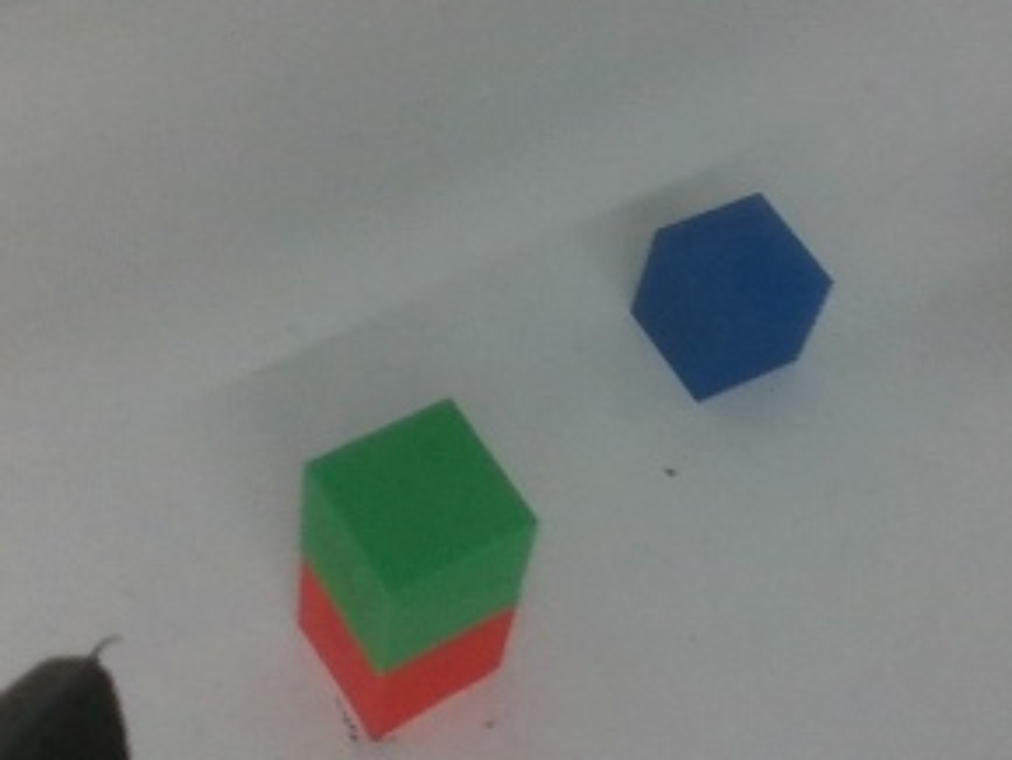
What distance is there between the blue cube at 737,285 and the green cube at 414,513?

Roughly 18.2 centimetres in a straight line.

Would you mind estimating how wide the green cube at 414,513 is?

Best guess: 6.5 centimetres.

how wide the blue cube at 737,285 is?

roughly 6.8 centimetres

